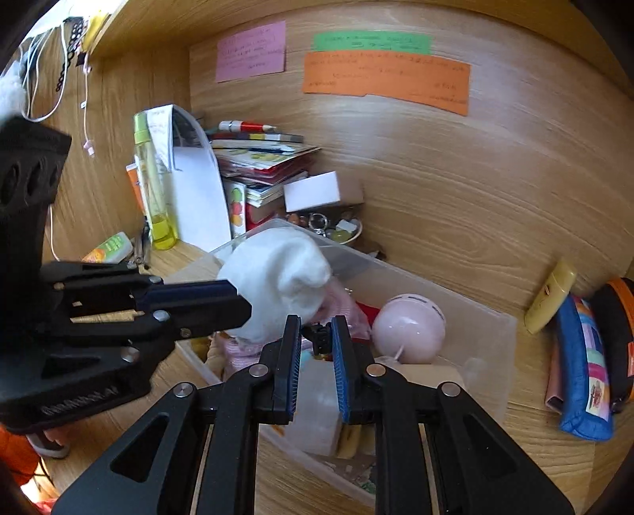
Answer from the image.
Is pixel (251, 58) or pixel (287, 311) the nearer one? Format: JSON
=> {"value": "pixel (287, 311)"}
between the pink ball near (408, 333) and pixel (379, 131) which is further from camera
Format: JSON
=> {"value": "pixel (379, 131)"}
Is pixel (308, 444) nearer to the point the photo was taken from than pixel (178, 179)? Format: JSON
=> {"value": true}
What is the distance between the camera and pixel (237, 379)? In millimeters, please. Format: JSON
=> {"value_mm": 72}
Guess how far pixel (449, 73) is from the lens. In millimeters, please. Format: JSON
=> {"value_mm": 171}
